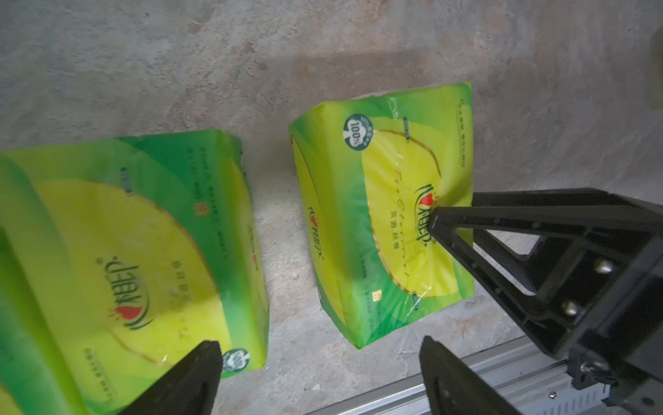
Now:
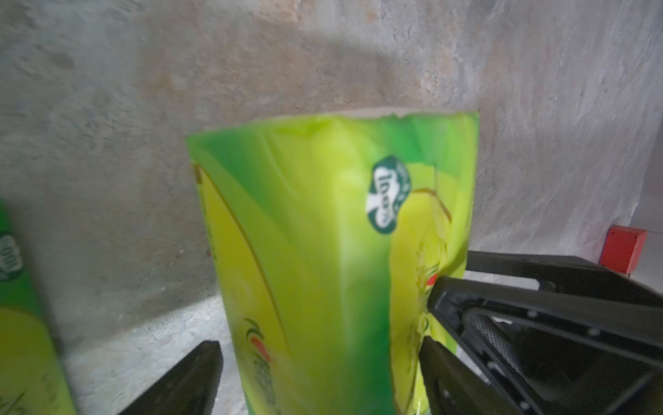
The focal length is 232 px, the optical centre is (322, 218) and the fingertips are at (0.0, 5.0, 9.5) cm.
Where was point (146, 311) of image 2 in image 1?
[291, 207]
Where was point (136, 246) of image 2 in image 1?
[289, 166]
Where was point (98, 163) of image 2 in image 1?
[274, 118]
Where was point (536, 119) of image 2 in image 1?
[611, 53]
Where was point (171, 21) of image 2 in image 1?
[309, 35]
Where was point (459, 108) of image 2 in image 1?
[513, 56]
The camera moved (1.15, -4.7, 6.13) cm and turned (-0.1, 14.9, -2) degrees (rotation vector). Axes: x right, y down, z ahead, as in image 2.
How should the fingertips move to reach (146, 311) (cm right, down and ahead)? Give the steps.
In image 1: (291, 207)
Lens distortion: small
Without the rotation = (291, 207) rotated by (0.1, -14.9, 2) degrees = (226, 204)
Parallax in y = 204 - 311 = -107 px
Pixels from centre = 204 - 218 = -14 px
Depth = (focal length · move down - pixels from centre · move ahead) / parallax = (232 · (-4.7) - (-14) · 6.13) / (-107) = (-1090.4 - (-85.82)) / (-107) = -1004.58 / (-107) = 9.4 cm
Right of the camera ≈ -7.1 cm
Down from the camera ≈ 3.5 cm
Offset = (right, down, depth) - fingertips = (-7.1, 3.5, 9.4) - (0.0, 5.0, 9.5) = (-7.1, -1.5, -0.1) cm
Is that point where the fingertips would close? no
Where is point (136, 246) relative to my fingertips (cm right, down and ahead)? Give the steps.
In image 1: (289, 166)
Lens distortion: small
Without the rotation = (289, 166) rotated by (0.1, -14.9, 2) degrees = (226, 159)
Parallax in x = 226 - 136 = 90 px
Pixels from centre = 226 - 322 = -96 px
Depth = (focal length · move right - pixels from centre · move ahead) / parallax = (232 · 1.15 - (-96) · 6.13) / 90 = (266.8 - (-588.48)) / 90 = 855.28 / 90 = 9.5 cm
Right of the camera = (x - centre x) · depth / focal length = (136 - 322) · 9.5 / 232 = -7.6 cm
Down from the camera = (y - centre y) · depth / focal length = (246 - 218) · 9.5 / 232 = 1.1 cm
Offset = (right, down, depth) - fingertips = (-7.6, 1.1, 9.5) - (0.0, 5.0, 9.5) = (-7.6, -3.9, 0.0) cm
Is that point where the fingertips would close? no
